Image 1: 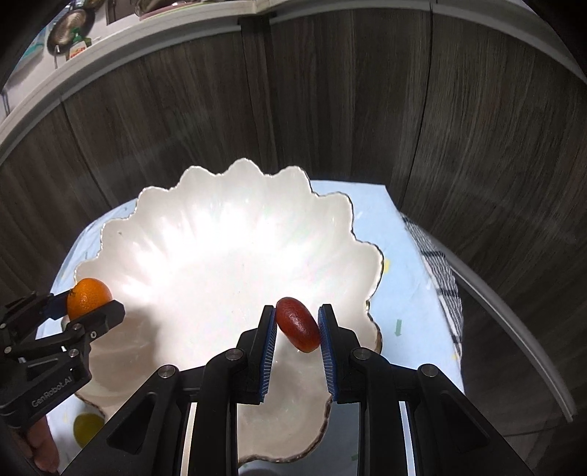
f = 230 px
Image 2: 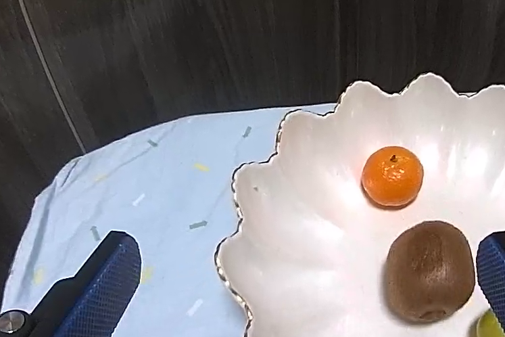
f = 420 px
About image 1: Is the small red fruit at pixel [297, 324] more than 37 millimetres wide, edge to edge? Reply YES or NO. NO
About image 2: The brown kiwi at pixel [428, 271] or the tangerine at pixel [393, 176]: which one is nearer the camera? Checking the brown kiwi at pixel [428, 271] against the tangerine at pixel [393, 176], the one with less depth is the brown kiwi.
